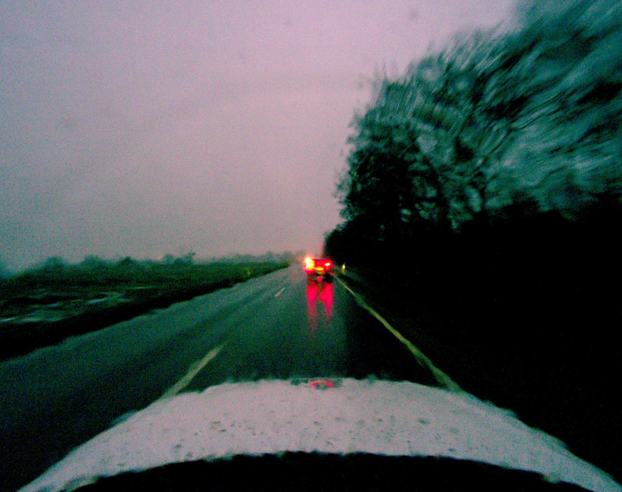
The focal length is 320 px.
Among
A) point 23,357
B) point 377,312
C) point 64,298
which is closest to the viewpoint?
point 23,357

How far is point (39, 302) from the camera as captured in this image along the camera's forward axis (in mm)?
23214

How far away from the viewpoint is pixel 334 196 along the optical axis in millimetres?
23561

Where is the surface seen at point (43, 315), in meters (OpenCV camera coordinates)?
(-14.68, 3.78, 17.46)

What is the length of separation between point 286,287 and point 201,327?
31.5ft

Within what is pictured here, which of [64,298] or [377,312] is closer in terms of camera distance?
[377,312]

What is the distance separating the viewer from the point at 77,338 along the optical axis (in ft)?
22.6

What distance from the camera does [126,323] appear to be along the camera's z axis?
28.2 ft

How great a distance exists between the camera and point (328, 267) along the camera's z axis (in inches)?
835

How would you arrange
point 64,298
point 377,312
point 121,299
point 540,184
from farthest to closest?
point 64,298 → point 121,299 → point 540,184 → point 377,312

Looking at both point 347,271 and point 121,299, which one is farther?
point 347,271

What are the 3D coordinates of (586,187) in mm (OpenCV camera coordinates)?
(7901, -1641, 9221)

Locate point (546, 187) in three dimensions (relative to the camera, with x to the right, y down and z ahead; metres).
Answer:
(9.21, -2.23, 12.56)

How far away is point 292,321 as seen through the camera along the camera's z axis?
7739mm

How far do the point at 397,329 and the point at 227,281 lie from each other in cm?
1988

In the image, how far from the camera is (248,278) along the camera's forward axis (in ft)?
93.4

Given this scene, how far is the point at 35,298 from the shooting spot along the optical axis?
26.0m

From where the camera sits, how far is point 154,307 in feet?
40.6

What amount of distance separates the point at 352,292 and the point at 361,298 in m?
2.50

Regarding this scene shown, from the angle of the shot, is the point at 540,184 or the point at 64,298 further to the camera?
the point at 64,298

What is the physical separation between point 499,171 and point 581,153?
5.84 metres

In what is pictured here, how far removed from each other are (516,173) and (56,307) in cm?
2671

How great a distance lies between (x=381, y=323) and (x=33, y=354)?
701 cm
